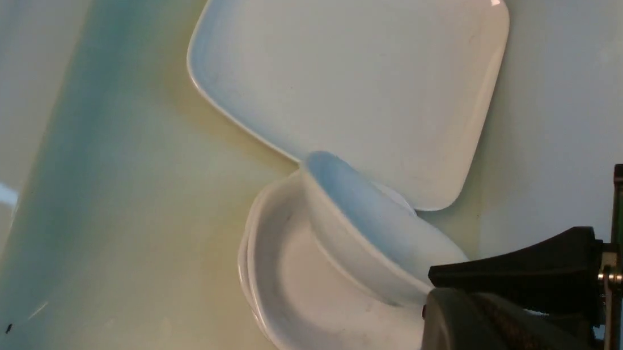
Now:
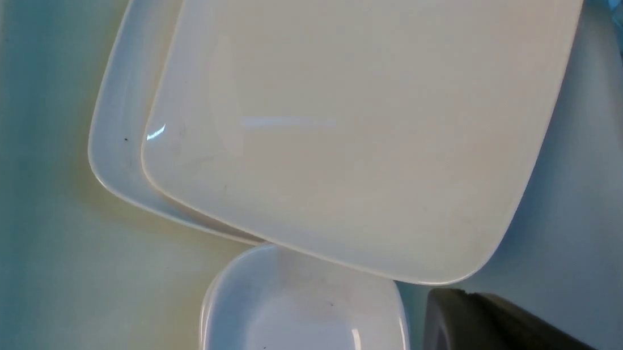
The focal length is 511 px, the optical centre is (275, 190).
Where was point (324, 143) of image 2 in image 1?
[374, 104]
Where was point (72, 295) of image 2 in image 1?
[129, 182]
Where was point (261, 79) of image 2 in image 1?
[328, 37]
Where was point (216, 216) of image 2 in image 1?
[269, 142]
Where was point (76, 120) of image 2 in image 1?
[160, 36]
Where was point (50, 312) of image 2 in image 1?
[107, 191]
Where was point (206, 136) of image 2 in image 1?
[271, 74]
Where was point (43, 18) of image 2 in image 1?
out of view
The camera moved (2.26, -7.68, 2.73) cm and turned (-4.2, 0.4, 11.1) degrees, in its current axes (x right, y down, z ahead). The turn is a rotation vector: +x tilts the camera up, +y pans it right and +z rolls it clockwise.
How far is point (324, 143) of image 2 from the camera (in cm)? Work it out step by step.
Same point in image 1: (374, 104)
Lens distortion: small
Corrected for the turn = (374, 104) rotated by (4.2, -0.4, -11.1) degrees = (350, 48)
Disparity in y = 48 − 143 = -95 px
Pixels from centre = 48 − 190 = -142 px
Depth = (focal length × move down − pixels from centre × move ahead) ÷ disparity = (511 × (-7.68) − (-142) × 2.73) ÷ (-95) = (-3924.48 − (-387.66)) ÷ (-95) = -3536.82 ÷ (-95) = 37.2 cm
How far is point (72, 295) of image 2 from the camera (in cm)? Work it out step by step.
Same point in image 1: (129, 182)
Lens distortion: small
Corrected for the turn = (129, 182) rotated by (4.2, -0.4, -11.1) degrees = (122, 173)
Disparity in y = 173 − 295 = -122 px
Pixels from centre = 173 − 190 = -17 px
Depth = (focal length × move down − pixels from centre × move ahead) ÷ disparity = (511 × (-7.68) − (-17) × 2.73) ÷ (-122) = (-3924.48 − (-46.41)) ÷ (-122) = -3878.07 ÷ (-122) = 31.8 cm
